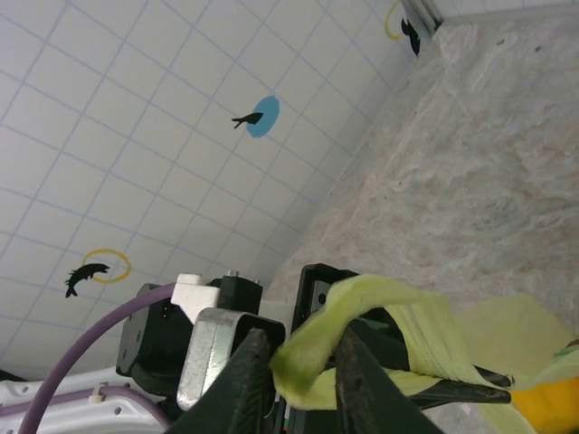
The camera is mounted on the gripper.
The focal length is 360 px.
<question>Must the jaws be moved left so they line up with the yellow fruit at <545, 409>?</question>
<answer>no</answer>
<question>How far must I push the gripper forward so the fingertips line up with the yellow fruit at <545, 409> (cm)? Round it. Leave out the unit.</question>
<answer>15</answer>
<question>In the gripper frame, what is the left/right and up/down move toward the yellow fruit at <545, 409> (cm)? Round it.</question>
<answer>23 right, 23 down</answer>
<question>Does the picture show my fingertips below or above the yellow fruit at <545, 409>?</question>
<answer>above</answer>
